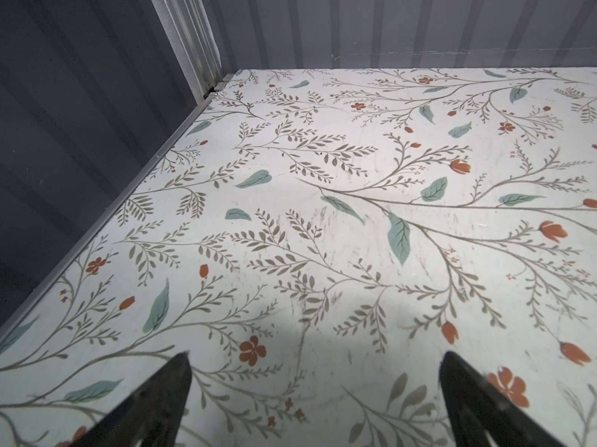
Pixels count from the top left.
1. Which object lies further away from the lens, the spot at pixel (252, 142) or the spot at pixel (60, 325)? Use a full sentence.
Between the spot at pixel (60, 325) and the spot at pixel (252, 142), the one that lies farther from the camera is the spot at pixel (252, 142).
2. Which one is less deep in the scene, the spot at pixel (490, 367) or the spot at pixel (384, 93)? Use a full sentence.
When the spot at pixel (490, 367) and the spot at pixel (384, 93) are compared by distance to the camera, the closer is the spot at pixel (490, 367).
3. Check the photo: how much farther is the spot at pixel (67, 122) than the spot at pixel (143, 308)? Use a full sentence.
How much farther the spot at pixel (67, 122) is than the spot at pixel (143, 308) from the camera: 9.5 centimetres.
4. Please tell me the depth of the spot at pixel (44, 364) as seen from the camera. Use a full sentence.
The spot at pixel (44, 364) lies at roughly 15.7 centimetres from the camera.
